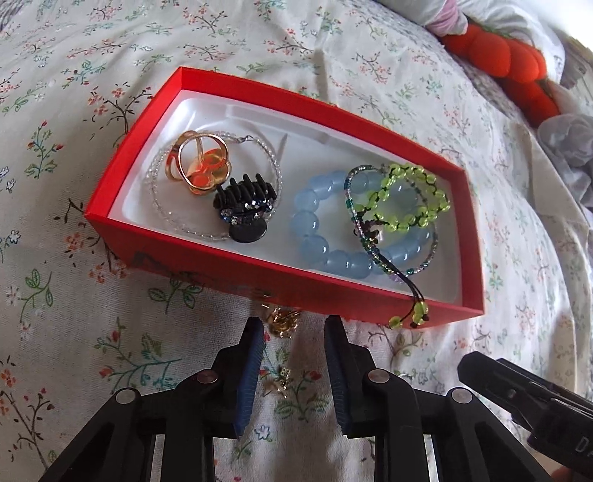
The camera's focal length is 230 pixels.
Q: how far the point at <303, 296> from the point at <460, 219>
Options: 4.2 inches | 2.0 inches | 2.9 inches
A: 4.2 inches
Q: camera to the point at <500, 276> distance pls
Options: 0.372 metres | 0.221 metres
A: 0.221 metres
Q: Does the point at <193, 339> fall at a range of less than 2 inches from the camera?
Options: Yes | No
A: No
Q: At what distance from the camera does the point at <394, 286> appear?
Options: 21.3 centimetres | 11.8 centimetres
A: 11.8 centimetres
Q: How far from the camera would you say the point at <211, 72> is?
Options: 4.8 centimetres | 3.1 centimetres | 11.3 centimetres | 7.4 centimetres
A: 11.3 centimetres
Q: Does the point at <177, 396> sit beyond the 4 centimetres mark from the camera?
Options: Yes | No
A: Yes
